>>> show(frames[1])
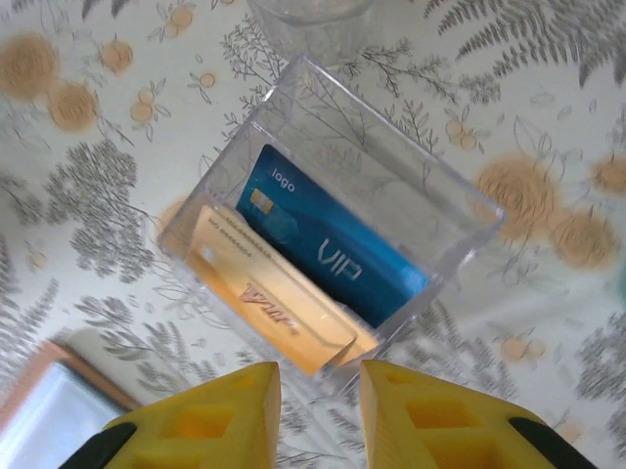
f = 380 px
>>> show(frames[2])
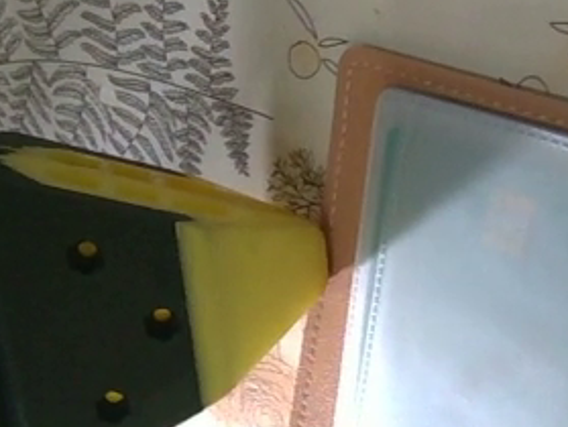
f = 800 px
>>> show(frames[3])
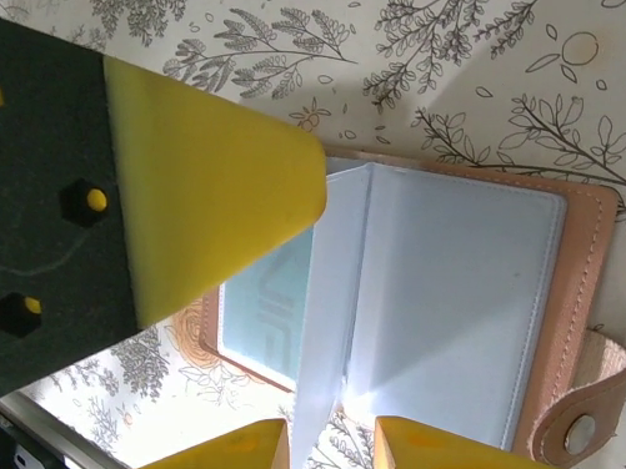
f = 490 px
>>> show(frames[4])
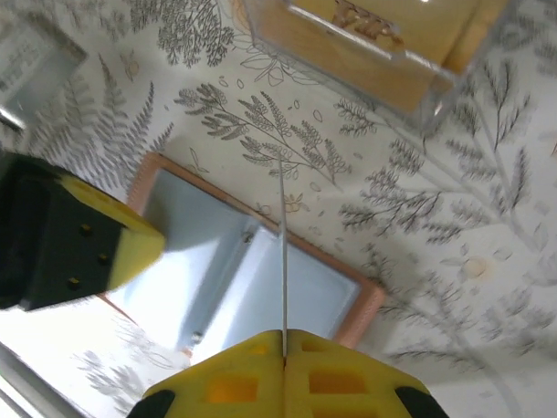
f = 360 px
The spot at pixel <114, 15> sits 0.218 m from the camera.
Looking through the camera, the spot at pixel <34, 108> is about 0.139 m away.
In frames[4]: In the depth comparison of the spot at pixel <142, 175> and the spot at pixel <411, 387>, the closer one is the spot at pixel <411, 387>.
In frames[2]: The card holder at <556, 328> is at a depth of 0.129 m.
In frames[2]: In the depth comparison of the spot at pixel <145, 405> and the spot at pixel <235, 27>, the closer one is the spot at pixel <145, 405>.
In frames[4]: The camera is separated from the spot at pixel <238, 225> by 0.194 m.
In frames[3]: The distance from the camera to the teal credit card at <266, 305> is 0.202 m.
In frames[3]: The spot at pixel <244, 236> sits 0.074 m from the camera.
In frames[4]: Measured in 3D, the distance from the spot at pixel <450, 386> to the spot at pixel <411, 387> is 0.146 m.
